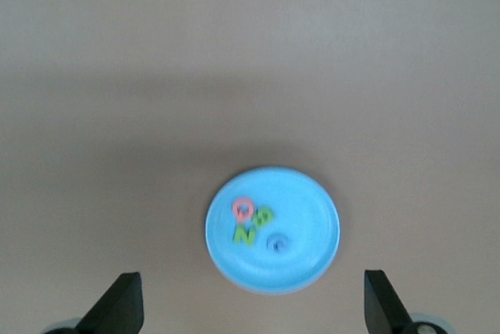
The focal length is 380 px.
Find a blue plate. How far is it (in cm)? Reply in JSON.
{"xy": [272, 219], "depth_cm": 57.0}
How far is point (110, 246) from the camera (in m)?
0.59
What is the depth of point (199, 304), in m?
0.61
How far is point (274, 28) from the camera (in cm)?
51.6
